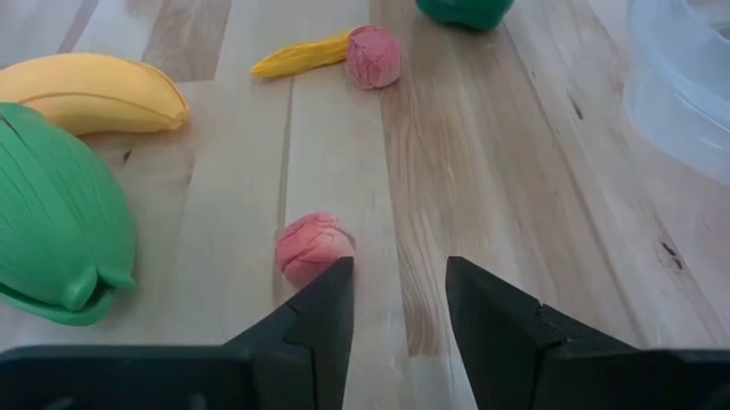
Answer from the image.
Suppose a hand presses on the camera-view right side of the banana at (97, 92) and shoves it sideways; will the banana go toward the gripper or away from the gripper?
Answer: Away from the gripper.
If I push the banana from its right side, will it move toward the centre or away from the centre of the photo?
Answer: Away from the centre.
